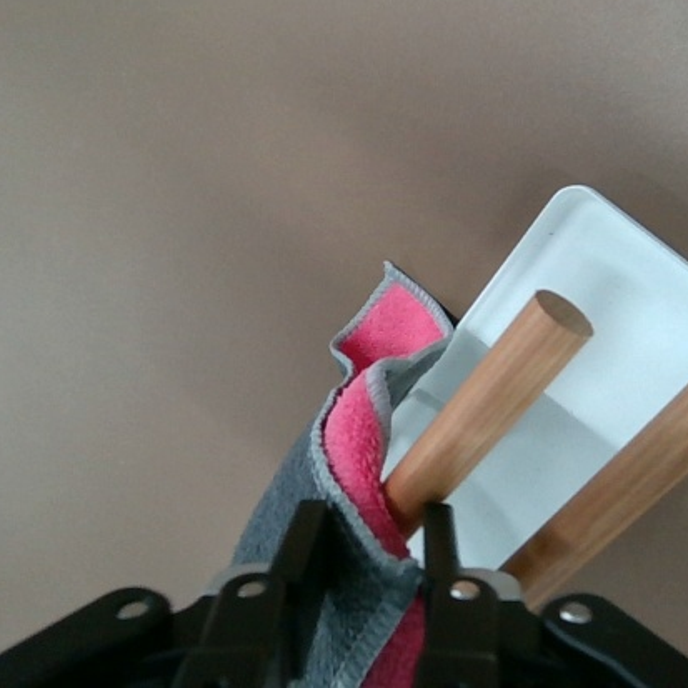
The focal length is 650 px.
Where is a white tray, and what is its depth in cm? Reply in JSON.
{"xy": [625, 290], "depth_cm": 24.8}
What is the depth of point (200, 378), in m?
0.365
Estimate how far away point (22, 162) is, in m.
0.384
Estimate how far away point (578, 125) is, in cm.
24.2
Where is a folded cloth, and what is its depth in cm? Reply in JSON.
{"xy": [360, 445], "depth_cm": 16.6}
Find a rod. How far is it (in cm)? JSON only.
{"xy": [482, 400], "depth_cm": 14.7}
